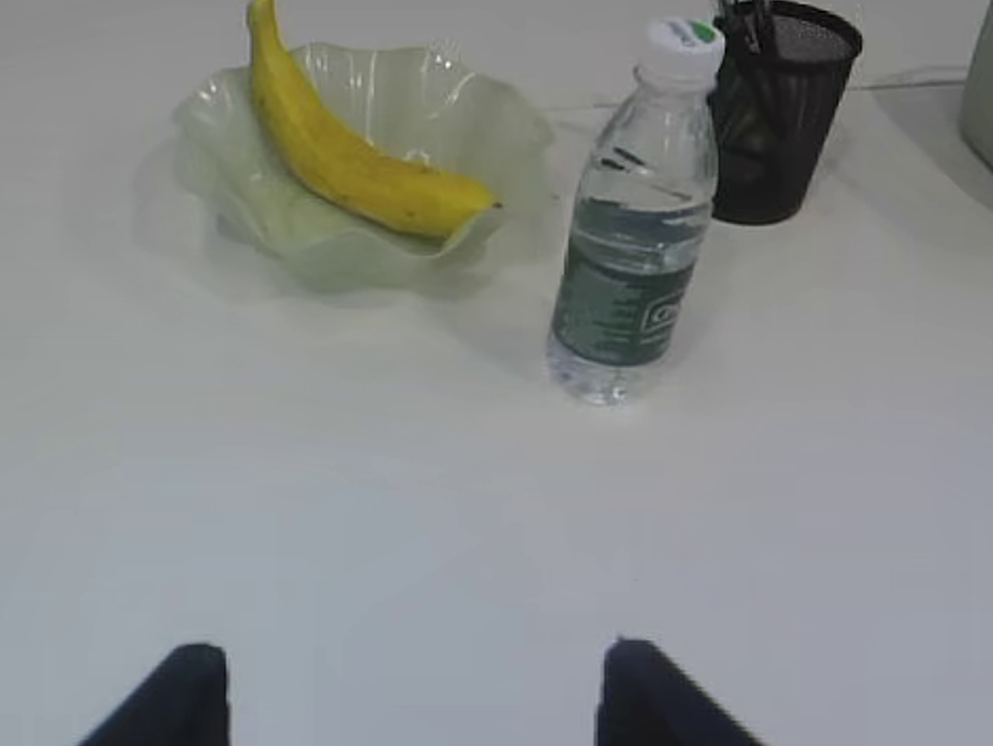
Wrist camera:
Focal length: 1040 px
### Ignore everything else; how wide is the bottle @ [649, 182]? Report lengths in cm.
6 centimeters.

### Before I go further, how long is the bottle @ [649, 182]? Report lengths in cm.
18 centimeters.

